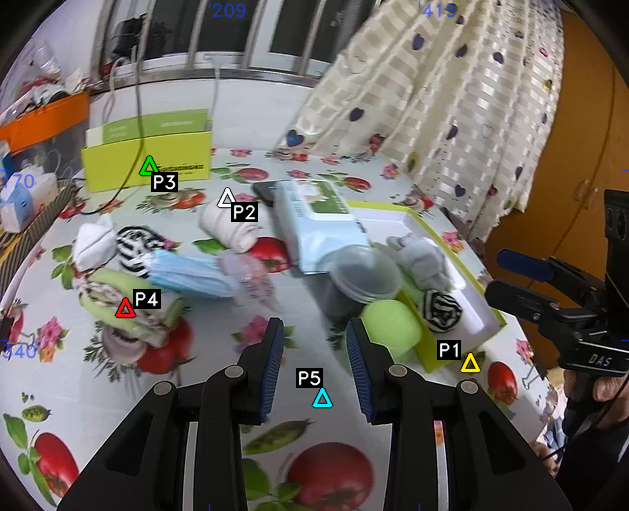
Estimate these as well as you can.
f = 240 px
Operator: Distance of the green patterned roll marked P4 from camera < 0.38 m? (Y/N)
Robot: Y
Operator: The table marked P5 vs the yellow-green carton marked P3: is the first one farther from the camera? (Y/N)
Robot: N
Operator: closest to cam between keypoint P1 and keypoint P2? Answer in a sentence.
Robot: For keypoint P1 versus keypoint P2, closer to the camera is keypoint P1.
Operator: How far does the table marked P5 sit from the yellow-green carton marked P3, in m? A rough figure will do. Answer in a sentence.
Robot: The segment joining the yellow-green carton marked P3 and the table marked P5 has a length of 0.45 m.
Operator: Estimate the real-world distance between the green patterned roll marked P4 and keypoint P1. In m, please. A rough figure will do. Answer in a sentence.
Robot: The segment joining the green patterned roll marked P4 and keypoint P1 has a length of 0.37 m.
